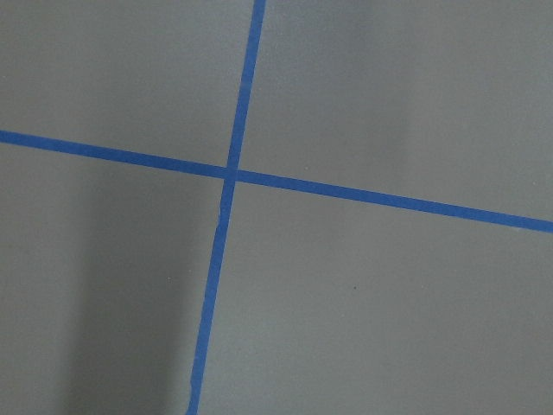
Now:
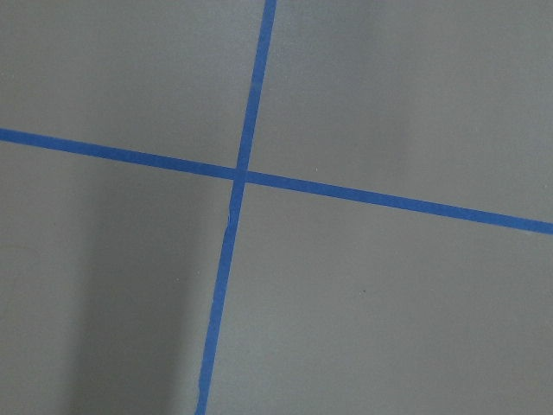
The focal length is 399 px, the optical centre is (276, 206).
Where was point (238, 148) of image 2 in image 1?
[229, 147]
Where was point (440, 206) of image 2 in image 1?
[429, 203]
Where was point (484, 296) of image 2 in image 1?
[474, 292]
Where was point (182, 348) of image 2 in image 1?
[174, 346]
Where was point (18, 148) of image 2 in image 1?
[10, 148]
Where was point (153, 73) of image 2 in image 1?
[143, 73]
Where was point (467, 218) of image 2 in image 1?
[457, 215]
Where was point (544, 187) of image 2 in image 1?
[533, 184]
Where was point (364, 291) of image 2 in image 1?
[354, 288]
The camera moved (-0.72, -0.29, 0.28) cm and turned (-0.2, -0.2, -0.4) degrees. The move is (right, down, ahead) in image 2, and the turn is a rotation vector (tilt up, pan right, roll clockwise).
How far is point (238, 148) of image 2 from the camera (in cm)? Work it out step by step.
Match in image 1: (229, 147)
Lens distortion: small
Without the rotation = (229, 147) rotated by (0.2, 0.2, 0.4) degrees = (231, 145)
Disparity in x = 231 − 238 = -7 px, too small to triangulate
Estimated depth ≈ 34.6 cm
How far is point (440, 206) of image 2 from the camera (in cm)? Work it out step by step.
Match in image 1: (429, 203)
Lens distortion: small
Without the rotation = (429, 203) rotated by (0.2, 0.2, 0.4) degrees = (431, 203)
Disparity in x = 431 − 440 = -9 px, too small to triangulate
Estimated depth ≈ 35.9 cm
